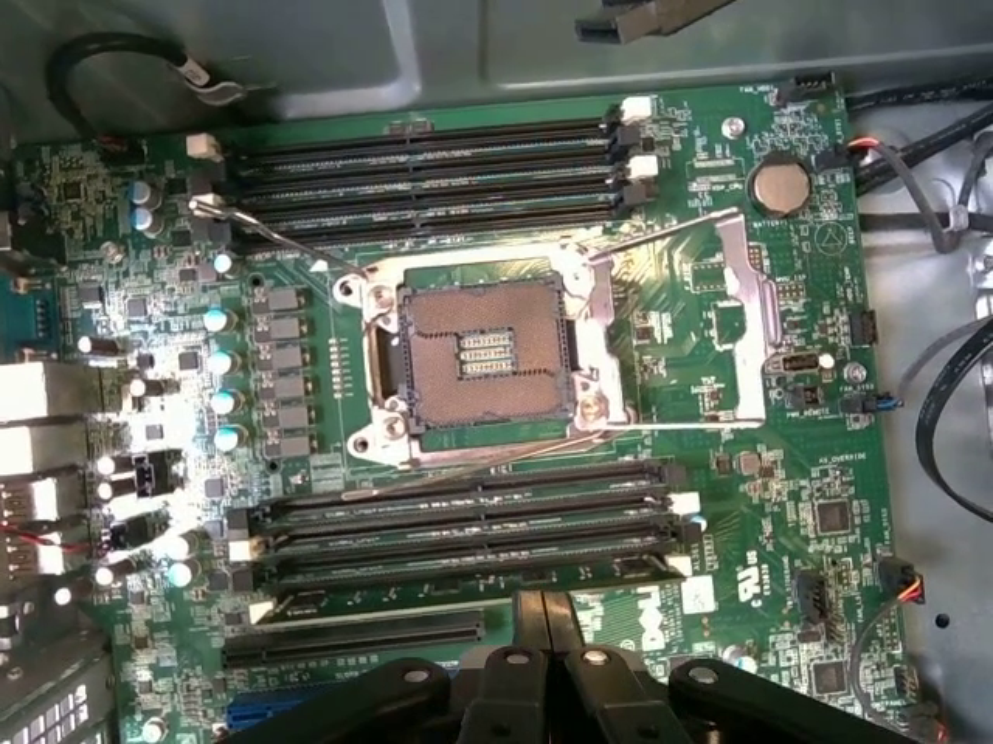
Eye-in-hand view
**what depth is the square processor socket at (484, 344) at
(Unit: inches) A rough figure will do.**
9 in.

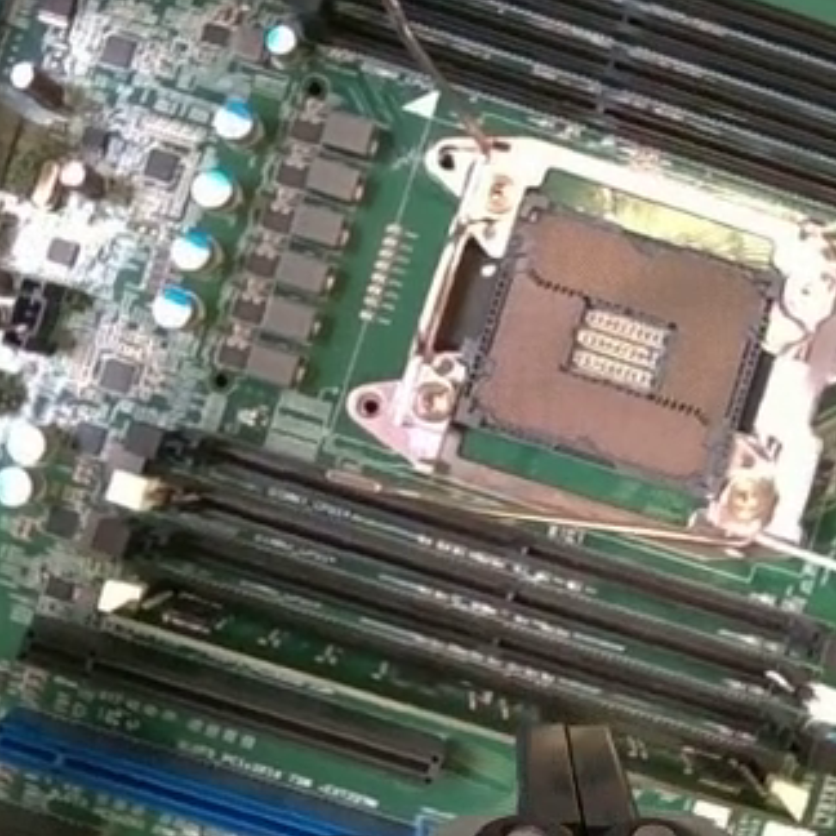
**what depth is the square processor socket at (620, 354) at
(Unit: inches) A rough figure will do.**
9 in.

